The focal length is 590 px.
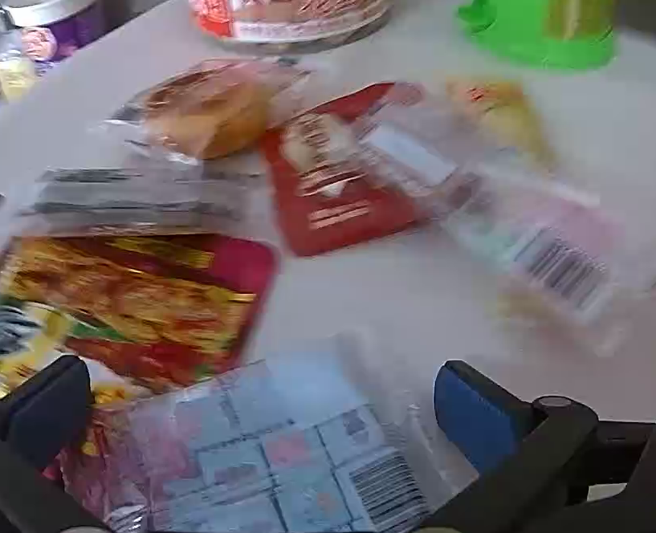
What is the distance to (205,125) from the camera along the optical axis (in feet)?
0.74

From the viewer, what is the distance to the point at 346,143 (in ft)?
0.72

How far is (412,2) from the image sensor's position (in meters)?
0.34

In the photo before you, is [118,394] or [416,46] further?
[416,46]

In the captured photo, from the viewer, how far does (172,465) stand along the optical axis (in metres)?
0.15

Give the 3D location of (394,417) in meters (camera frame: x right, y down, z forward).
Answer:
(0.019, 0.041, 0.160)

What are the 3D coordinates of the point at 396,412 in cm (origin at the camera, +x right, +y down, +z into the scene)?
(1.9, 4.0, 16.1)

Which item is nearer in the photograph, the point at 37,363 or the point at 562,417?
the point at 562,417

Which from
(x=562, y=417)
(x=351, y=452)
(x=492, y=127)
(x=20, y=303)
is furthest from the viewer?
(x=492, y=127)

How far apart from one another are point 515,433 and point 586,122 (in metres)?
0.20

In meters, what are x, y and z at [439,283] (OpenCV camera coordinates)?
(0.036, 0.006, 0.191)

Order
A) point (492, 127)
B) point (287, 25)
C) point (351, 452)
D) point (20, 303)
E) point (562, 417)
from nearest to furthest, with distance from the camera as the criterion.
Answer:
point (562, 417) → point (351, 452) → point (20, 303) → point (492, 127) → point (287, 25)

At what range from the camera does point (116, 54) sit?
0.31 m

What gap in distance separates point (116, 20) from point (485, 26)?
41.7 centimetres

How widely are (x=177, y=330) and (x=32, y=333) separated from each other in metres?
0.05

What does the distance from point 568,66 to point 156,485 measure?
0.877 ft

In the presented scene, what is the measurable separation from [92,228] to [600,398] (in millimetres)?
173

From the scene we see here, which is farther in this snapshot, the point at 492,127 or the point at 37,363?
the point at 492,127

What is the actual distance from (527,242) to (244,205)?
10.0 cm

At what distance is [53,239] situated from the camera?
0.20 metres

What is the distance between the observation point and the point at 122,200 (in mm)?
208

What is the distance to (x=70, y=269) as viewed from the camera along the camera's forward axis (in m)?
0.19

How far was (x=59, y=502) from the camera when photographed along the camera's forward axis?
62 millimetres
